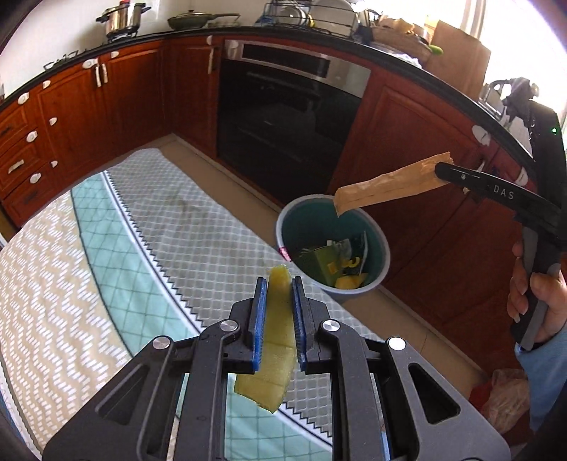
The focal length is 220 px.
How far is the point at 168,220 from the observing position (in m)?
0.290

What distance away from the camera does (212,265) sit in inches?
10.27

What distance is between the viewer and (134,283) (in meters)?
0.222

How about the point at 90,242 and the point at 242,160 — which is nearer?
the point at 90,242

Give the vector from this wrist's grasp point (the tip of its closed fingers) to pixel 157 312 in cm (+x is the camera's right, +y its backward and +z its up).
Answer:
(-13.6, -7.7, -5.9)

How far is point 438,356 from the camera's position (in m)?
0.630

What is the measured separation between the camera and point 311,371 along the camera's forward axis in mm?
62

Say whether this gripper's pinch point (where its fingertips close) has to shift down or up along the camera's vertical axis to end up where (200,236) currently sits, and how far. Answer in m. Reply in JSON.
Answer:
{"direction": "up", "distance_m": 0.026}

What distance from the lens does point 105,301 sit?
0.648 ft

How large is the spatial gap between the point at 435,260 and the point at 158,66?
156.4cm

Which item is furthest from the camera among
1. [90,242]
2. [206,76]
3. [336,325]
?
[206,76]

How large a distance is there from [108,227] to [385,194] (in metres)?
0.392

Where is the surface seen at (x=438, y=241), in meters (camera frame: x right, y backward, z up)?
(0.472, -0.510, -0.033)

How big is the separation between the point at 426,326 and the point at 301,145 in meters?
0.885

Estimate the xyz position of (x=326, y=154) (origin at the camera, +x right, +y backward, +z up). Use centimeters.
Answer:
(15.4, -63.5, 23.5)

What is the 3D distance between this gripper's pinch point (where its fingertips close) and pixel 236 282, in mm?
135

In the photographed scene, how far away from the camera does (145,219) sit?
283 millimetres

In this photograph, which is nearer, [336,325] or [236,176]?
[336,325]

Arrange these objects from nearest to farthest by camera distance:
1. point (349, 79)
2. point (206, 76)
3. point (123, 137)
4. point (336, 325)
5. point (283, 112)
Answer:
1. point (336, 325)
2. point (349, 79)
3. point (283, 112)
4. point (206, 76)
5. point (123, 137)

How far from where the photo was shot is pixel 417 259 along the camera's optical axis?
593 mm

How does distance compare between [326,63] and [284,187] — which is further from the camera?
[284,187]

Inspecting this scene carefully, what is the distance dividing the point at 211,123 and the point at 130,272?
0.903 m

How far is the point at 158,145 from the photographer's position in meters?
1.180

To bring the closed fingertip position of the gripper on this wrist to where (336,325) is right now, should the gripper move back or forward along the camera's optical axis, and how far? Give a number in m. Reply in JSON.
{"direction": "back", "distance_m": 0.057}

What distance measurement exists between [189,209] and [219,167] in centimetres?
86.1

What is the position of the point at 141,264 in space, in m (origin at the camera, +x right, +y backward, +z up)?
(-0.174, -0.240, -0.044)

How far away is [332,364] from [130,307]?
0.798 ft
